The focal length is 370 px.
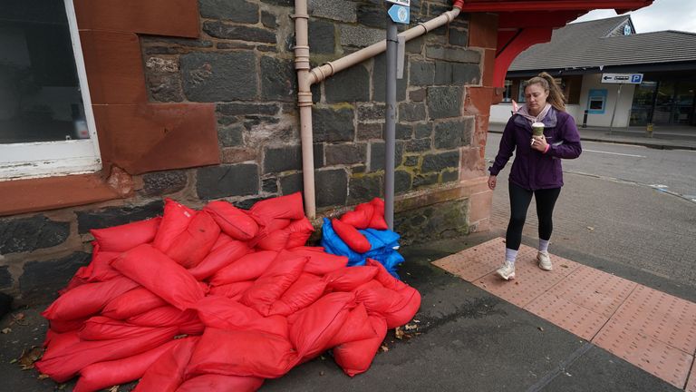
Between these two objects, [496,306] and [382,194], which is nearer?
[496,306]

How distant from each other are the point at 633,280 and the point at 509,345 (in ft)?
6.04

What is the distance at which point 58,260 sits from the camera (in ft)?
7.84

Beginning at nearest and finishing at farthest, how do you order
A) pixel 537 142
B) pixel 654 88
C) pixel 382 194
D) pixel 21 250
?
pixel 21 250, pixel 537 142, pixel 382 194, pixel 654 88

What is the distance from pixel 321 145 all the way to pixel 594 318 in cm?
249

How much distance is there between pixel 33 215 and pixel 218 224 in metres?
1.10

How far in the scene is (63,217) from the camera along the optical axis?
2.34 metres

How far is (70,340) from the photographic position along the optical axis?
6.53 ft

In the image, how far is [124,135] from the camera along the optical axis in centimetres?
235

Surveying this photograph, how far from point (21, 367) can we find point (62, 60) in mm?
1848

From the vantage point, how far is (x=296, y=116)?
2.98 metres

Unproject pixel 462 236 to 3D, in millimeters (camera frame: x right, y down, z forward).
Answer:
(1384, 487, 4422)

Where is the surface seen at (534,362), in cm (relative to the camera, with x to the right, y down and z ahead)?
(114, 102, 224)

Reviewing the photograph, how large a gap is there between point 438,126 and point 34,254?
3541 mm

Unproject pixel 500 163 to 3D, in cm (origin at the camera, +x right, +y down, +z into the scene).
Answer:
(137, -29, 329)

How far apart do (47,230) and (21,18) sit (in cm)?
132

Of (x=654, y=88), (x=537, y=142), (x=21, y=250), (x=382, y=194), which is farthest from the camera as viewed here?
(x=654, y=88)

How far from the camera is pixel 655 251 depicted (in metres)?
4.16

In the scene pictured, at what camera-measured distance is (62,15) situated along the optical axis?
7.54ft

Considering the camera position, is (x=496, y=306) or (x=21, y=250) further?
(x=496, y=306)

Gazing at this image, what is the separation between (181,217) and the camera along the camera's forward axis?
7.69ft

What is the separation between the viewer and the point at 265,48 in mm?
2711
